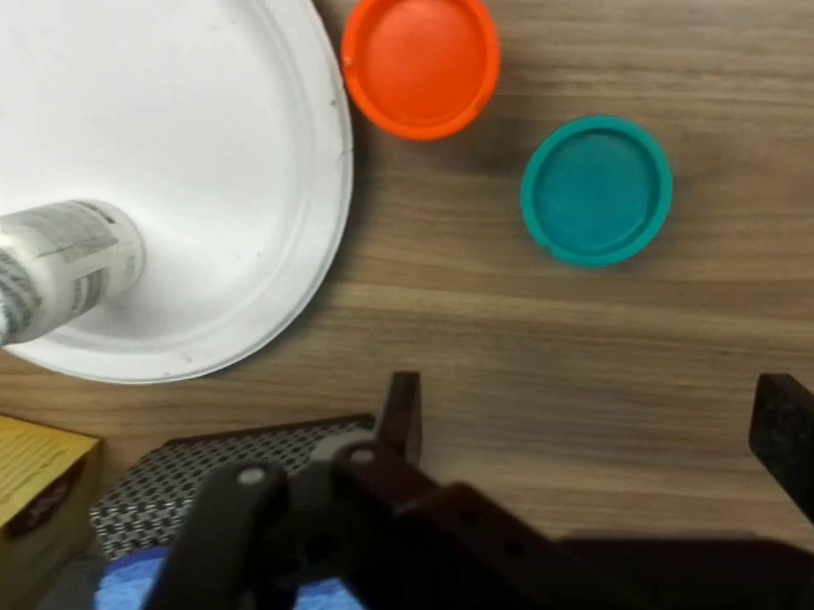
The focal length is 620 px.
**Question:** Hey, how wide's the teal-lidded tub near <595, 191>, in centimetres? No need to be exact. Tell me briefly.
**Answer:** In reality, the teal-lidded tub near <595, 191> is 5 centimetres wide.

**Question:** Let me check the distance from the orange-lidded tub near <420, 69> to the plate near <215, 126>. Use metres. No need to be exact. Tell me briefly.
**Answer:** The straight-line distance between the orange-lidded tub near <420, 69> and the plate near <215, 126> is 0.11 metres.

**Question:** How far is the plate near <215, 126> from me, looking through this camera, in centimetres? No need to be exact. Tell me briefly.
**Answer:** From where the picture was taken, the plate near <215, 126> is about 26 centimetres away.

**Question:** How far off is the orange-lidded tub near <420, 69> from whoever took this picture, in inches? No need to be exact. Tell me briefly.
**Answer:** The range from the camera to the orange-lidded tub near <420, 69> is 8 inches.

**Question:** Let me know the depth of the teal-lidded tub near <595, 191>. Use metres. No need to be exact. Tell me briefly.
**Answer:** The teal-lidded tub near <595, 191> sits 0.22 metres from the camera.

